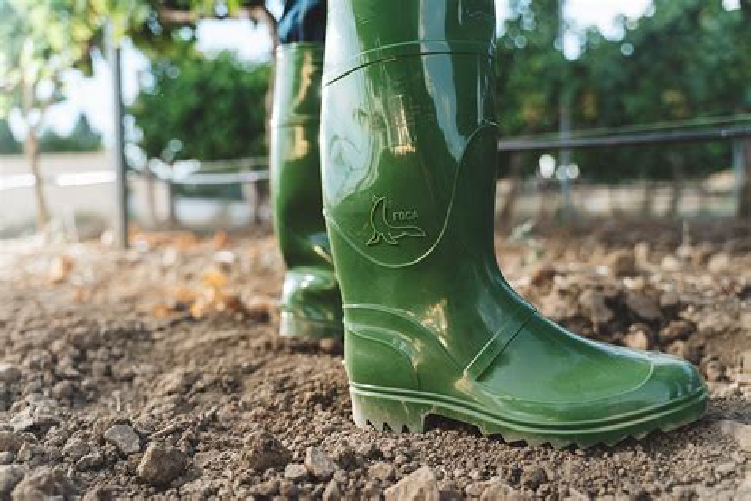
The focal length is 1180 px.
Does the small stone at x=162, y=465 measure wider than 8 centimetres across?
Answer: no
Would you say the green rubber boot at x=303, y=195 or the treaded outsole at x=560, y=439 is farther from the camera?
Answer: green rubber boot
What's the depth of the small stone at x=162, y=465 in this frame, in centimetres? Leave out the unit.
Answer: 106.0
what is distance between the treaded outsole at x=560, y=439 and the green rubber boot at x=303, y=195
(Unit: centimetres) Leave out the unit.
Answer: 40.1
